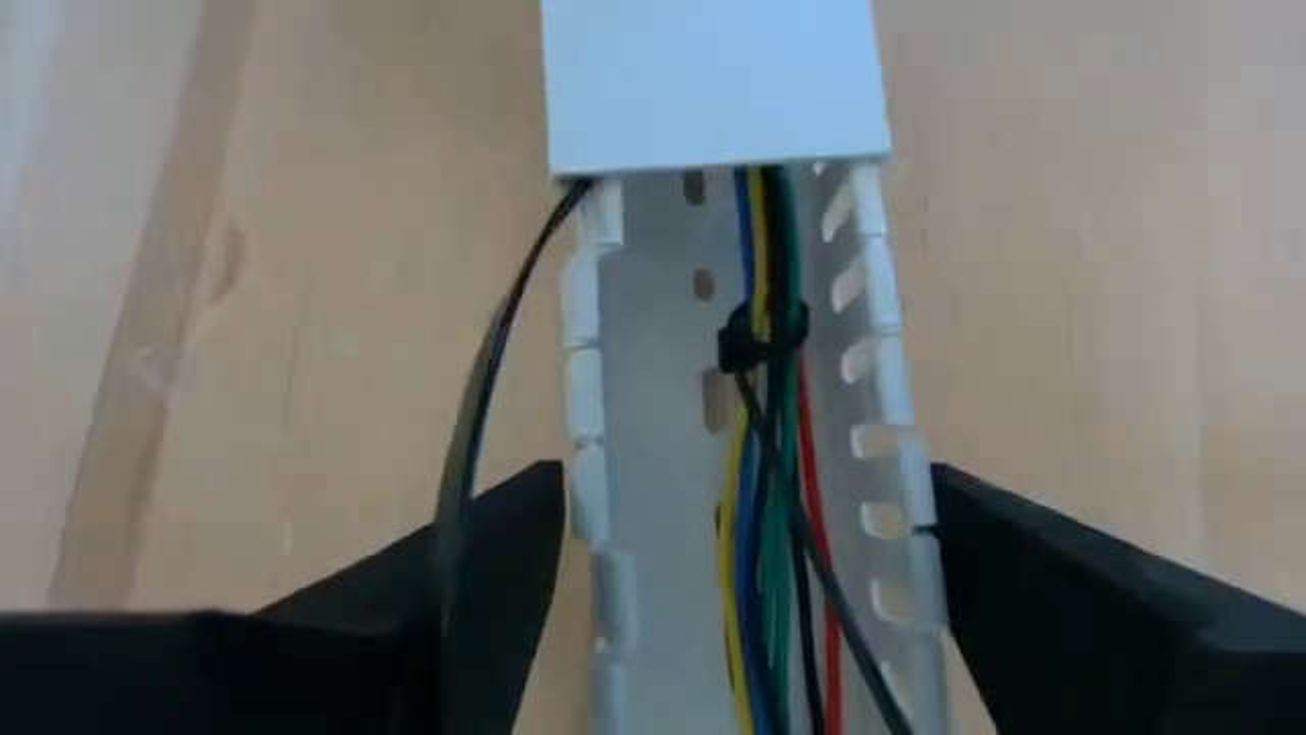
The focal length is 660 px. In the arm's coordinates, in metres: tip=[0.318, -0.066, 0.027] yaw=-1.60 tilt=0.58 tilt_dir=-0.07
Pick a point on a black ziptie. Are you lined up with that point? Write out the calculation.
Black ziptie: pixel (756, 348)
Spot straight below the gripper: (700, 500)
Error right in the picture ≈ 0.007 m
Error up in the picture ≈ 0.025 m
Picture right, in the arm's axes = (cos(yaw), sin(yaw)) = (cos(-1.60), sin(-1.60)) = (-0.029, -1.000)
Picture up, in the arm's axes = (-sin(yaw), cos(yaw)) = (1.000, -0.029)
Move = error right × picture right + error up × picture up = 0.007 × (-0.029, -1.000) + 0.025 × (1.000, -0.029) = (0.025, -0.008) m
Goal = tip + move = (0.318, -0.066) + (0.025, -0.008) = (0.343, -0.074) m
Distance to move = √(0.025² + (-0.008)²) = 0.026 m
Lined up (within 0.02 m)? 0.026 ≥ 0.02, so no
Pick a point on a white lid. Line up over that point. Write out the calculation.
White lid: pixel (713, 82)
Spot straight below the gripper: (700, 500)
Error right in the picture ≈ -0.003 m
Error up in the picture ≈ 0.058 m
Picture right, in the arm's axes = (cos(yaw), sin(yaw)) = (cos(-1.60), sin(-1.60)) = (-0.029, -1.000)
Picture up, in the arm's axes = (-sin(yaw), cos(yaw)) = (1.000, -0.029)
Move = error right × picture right + error up × picture up = -0.003 × (-0.029, -1.000) + 0.058 × (1.000, -0.029) = (0.058, 0.001) m
Goal = tip + move = (0.318, -0.066) + (0.058, 0.001) = (0.376, -0.065) m
Distance to move = √(0.058² + 0.001²) = 0.058 m
Already lined up (within 0.02 m)? 0.058 ≥ 0.02, so no
